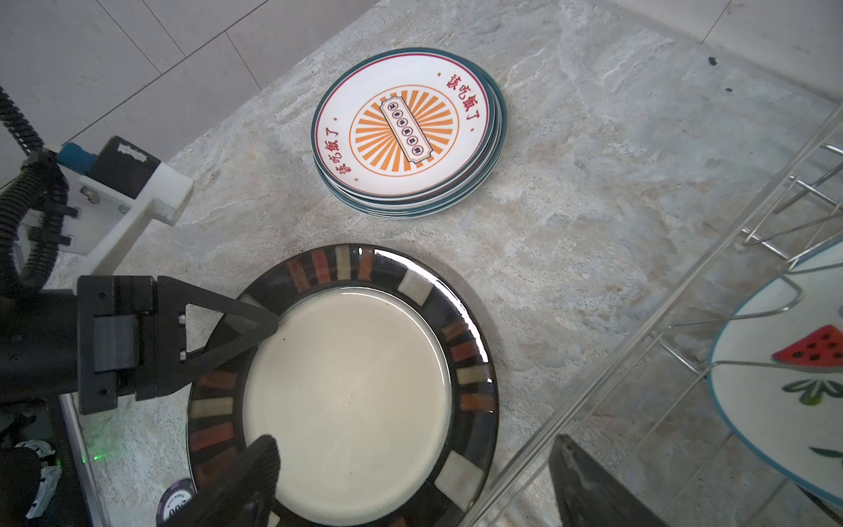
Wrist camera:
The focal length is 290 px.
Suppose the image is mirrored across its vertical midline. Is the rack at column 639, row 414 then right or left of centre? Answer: left
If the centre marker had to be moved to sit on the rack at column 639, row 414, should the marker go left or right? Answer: right
